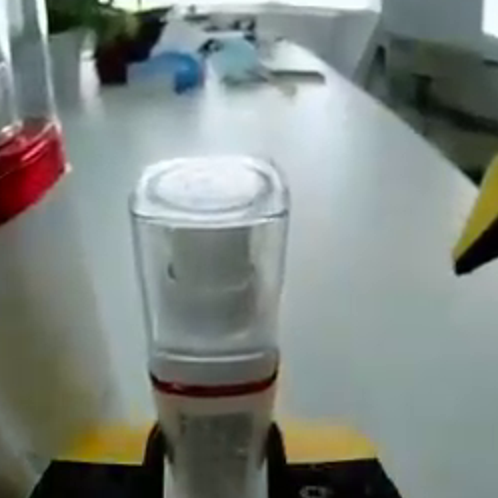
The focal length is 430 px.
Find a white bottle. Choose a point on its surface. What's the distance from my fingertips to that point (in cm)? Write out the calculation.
Where the fingertips would meet: at (193, 405), depth ≈ 12.4 cm
White bottle: at (209, 215), depth ≈ 7.5 cm
Forward = object depth - fingertip depth = 7.5 - 12.4 = -4.9 cm
Right of the fingertips ≈ 0.4 cm
Down from the fingertips ≈ -5.5 cm
Total distance = √(forward² + right² + down²) = √((-4.9)² + 0.4² + (-5.5)²) = 7.4 cm
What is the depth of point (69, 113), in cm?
63.1
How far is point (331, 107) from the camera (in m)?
0.609
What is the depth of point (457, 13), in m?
1.740
